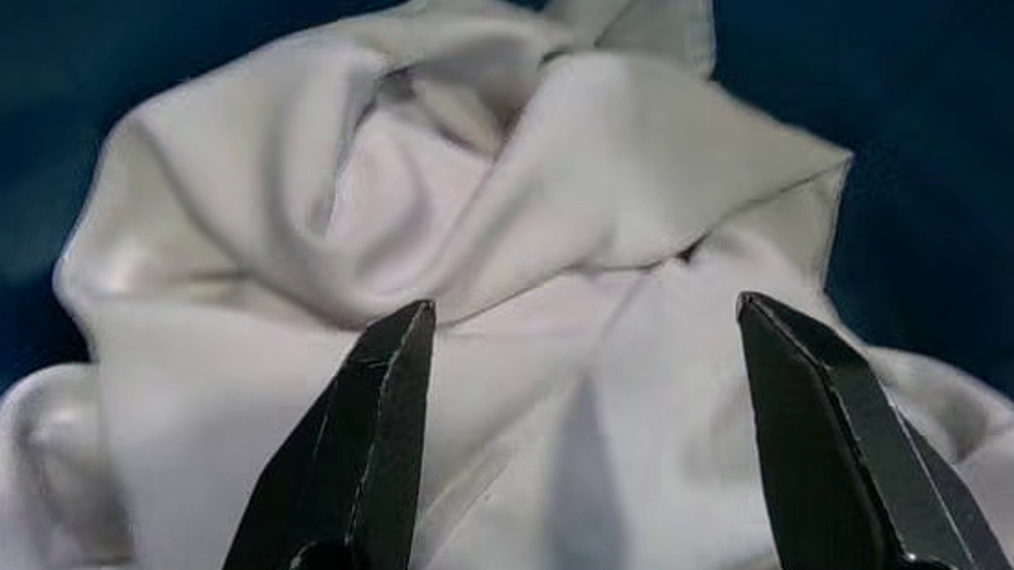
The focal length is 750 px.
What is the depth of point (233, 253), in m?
0.180
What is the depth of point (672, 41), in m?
0.253
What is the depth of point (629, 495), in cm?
16.3
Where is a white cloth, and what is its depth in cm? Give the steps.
Location: (495, 159)
Endpoints: (58, 287), (819, 287)
Size in pixels = 819 - 58 = 761 px
Physical size ~ 21.1 cm
Depth = focal length * physical size / size in pixels = 750 * 21.1 / 761 = 20.8 cm
